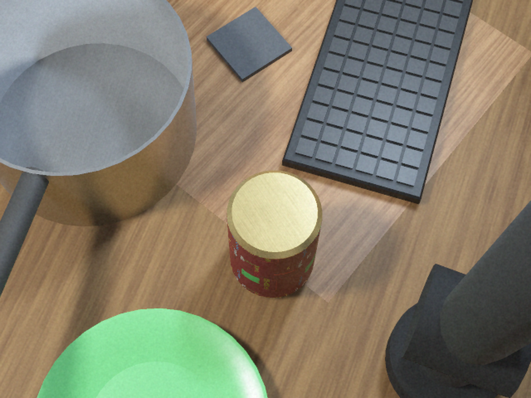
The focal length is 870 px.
Which one is less deep in the scene, point (289, 223) or the tile at pixel (249, 44)?
A: point (289, 223)
B: the tile at pixel (249, 44)
Answer: A
The tile at pixel (249, 44) to the can at pixel (273, 232), how far?
A: 0.453 meters
B: 0.259 meters
Answer: B
From where the camera is, is the can at pixel (273, 232) the more distant one compared to point (380, 162)?
A: Yes
B: No
Answer: B
Give me the range from the camera to point (212, 346).
A: 1.370 meters
B: 0.382 meters
C: 0.724 meters
D: 0.202 meters
Answer: C
What is the depth value of point (221, 390)?
A: 0.346 meters
B: 0.717 meters
Answer: B
What's the camera depth reading for point (305, 351)?
A: 1.472 meters
B: 0.739 meters
Answer: B
Range to point (220, 342)?
A: 0.722 meters
B: 1.236 meters
C: 0.422 meters
D: 0.247 meters
Answer: A
Estimate the camera's range to point (16, 154).
A: 1.768 meters
B: 3.888 meters
C: 0.804 meters
D: 8.553 meters
Answer: C
